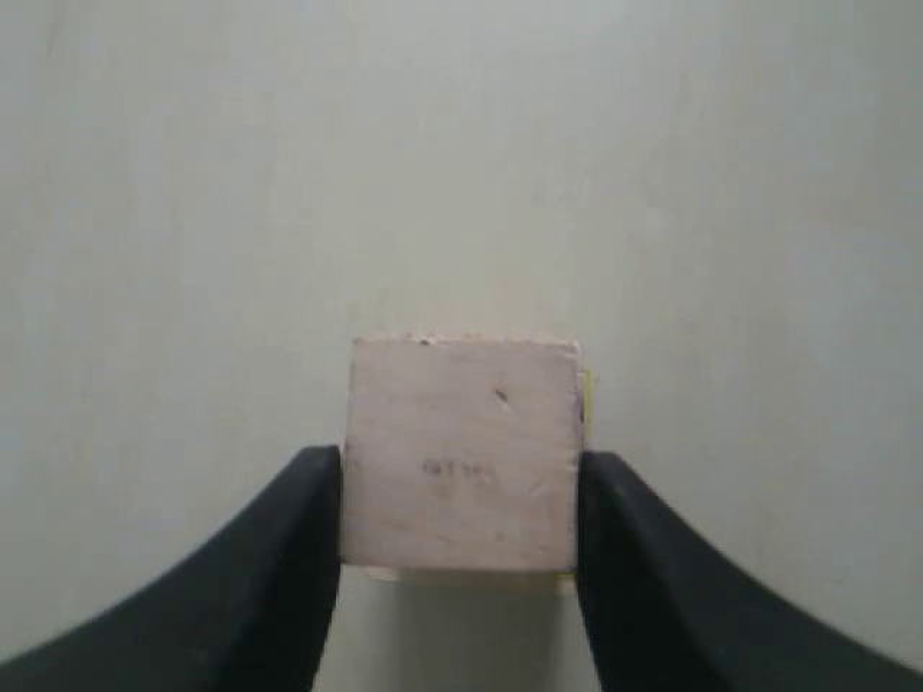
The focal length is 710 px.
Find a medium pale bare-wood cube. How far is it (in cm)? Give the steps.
Pixel: (466, 428)
Edges: (345, 450), (577, 457)
Size in pixels = sqrt((577 - 345)^2 + (457 - 450)^2) = 232 px
Actual size ≈ 4.0 cm
Distance from the camera = focal length * actual size / size in pixels = 710 * 4.0 / 232 = 12.2 cm
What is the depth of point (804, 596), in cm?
32.0
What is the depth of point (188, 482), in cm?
34.5
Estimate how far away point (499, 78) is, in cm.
38.6
